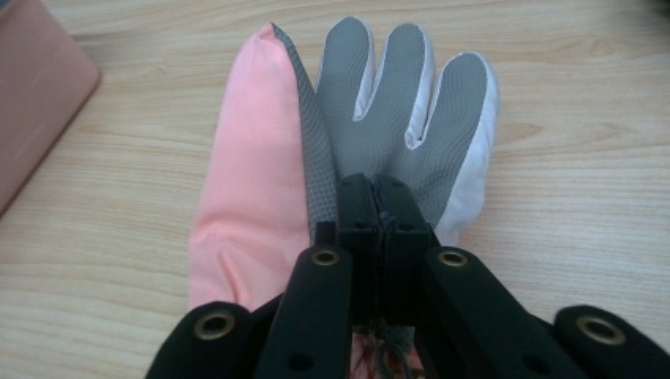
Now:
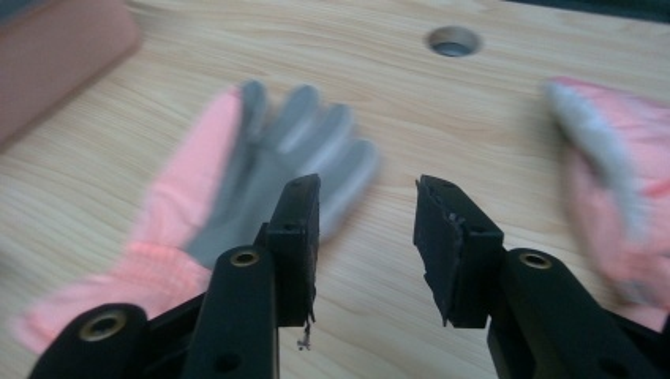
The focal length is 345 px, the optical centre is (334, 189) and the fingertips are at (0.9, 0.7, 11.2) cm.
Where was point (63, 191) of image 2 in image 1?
[74, 286]
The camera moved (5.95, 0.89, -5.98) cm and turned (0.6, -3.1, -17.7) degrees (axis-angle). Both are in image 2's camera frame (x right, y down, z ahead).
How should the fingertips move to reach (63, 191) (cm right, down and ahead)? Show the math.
In image 1: (74, 286)
Lens distortion: small
With the camera's turn undone = (74, 286) rotated by (-0.6, 3.1, 17.7) degrees = (85, 208)
Disparity in x = 85 − 63 = 22 px
Pixels from centre = 85 − 334 = -249 px
Depth = (focal length × move right − pixels from centre × move ahead) / disparity = (345 × 5.95 − (-249) × (-5.98)) / 22 = (2052.75 − 1489.02) / 22 = 563.73 / 22 = 25.6 cm
Right of the camera ≈ -20.3 cm
Down from the camera ≈ 0.2 cm
Offset = (right, down, depth) − fingertips = (-20.3, 0.2, 25.6) − (0.9, 0.7, 11.2) = (-21.2, -0.5, 14.4) cm
Between the fingers? no
